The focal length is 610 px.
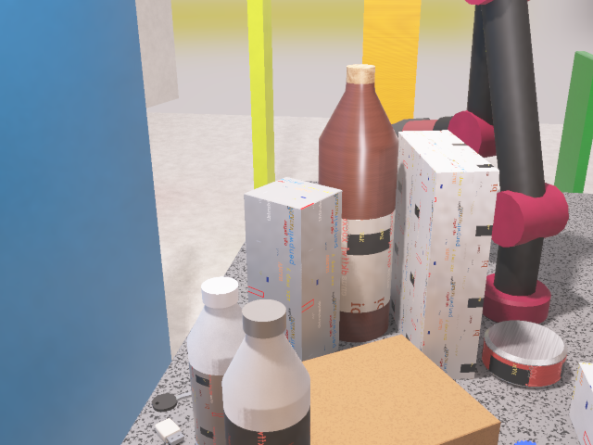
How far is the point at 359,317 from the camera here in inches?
27.56

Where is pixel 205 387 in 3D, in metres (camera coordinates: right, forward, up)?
(-0.076, 0.502, -0.136)

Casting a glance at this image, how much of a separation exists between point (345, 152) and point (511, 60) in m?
0.227

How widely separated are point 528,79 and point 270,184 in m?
0.319

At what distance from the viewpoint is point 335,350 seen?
0.694 meters

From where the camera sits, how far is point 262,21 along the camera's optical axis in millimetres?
2163

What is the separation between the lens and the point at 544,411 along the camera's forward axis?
59.8cm

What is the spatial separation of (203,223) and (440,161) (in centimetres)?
239.4

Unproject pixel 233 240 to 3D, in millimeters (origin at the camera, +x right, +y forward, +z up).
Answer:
(-284, 2720, -81)

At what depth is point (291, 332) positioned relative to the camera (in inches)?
25.08

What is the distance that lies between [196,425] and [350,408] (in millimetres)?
137

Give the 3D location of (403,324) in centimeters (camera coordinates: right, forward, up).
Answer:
(12.5, 70.9, -12.0)

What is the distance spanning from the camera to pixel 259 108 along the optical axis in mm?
2282

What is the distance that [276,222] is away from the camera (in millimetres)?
602

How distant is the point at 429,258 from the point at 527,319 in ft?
0.730

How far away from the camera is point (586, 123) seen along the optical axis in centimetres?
190.9

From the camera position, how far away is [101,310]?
114.1 centimetres

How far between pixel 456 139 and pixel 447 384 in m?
0.262
